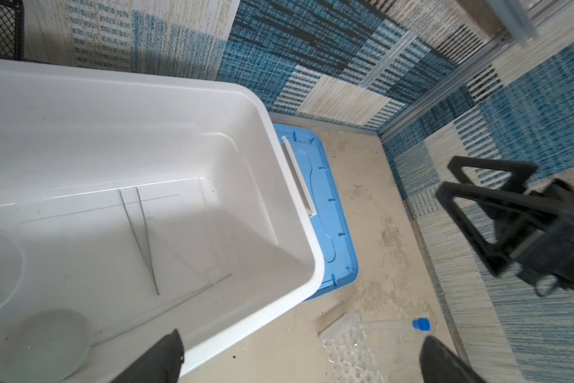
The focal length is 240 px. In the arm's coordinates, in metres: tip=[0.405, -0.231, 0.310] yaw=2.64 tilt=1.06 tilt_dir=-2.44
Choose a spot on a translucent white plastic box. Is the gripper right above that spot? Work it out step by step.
Translucent white plastic box: at (77, 135)
Where the gripper would land: (214, 350)
Gap right in the picture ~ -0.141 m
Gap up in the picture ~ 0.172 m
Picture right, in the arm's axes = (cos(yaw), sin(yaw)) = (cos(2.64), sin(2.64)) = (-0.877, 0.481)
Picture up, in the arm's axes = (-sin(yaw), cos(yaw)) = (-0.481, -0.877)
Move = gap right * picture right + gap up * picture up = -0.141 * (-0.877, 0.481) + 0.172 * (-0.481, -0.877) = (0.041, -0.219) m
Goal = tip + move = (0.405, -0.231) + (0.041, -0.219) = (0.446, -0.450) m
Length of the move = sqrt(0.041**2 + (-0.219)**2) = 0.223 m
Lined up (within 0.02 m)? 0.223 >= 0.02, so no
